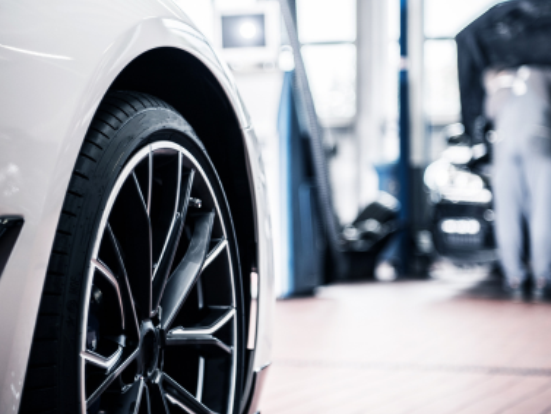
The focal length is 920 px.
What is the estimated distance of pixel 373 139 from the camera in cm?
1526

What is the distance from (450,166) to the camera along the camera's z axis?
768 centimetres

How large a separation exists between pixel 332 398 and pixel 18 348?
244 centimetres

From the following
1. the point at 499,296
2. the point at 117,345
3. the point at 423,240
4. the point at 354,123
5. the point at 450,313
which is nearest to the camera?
the point at 117,345

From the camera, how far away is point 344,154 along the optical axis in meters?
16.4

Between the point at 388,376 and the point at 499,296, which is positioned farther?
the point at 499,296

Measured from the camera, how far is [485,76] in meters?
7.86

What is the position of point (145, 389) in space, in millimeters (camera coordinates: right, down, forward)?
(-236, 331, 1668)

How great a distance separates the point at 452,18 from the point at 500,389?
43.0 ft

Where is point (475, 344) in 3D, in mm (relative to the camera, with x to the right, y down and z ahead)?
(1062, 728, 4907)

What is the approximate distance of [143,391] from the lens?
5.43 feet

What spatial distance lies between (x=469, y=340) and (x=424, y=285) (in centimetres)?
357

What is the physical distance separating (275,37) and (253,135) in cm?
535

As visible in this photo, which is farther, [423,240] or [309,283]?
[423,240]

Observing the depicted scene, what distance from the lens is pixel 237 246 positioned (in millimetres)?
2034

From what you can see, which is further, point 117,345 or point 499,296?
point 499,296

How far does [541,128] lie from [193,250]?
5.58 m

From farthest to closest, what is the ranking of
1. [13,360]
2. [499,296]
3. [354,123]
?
1. [354,123]
2. [499,296]
3. [13,360]

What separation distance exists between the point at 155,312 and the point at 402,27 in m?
7.78

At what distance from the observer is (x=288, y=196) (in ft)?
23.5

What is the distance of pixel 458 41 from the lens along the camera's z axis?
7921mm

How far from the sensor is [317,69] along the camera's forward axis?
1634 cm

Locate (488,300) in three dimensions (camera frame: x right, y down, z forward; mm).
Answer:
(1660, 727, 7189)
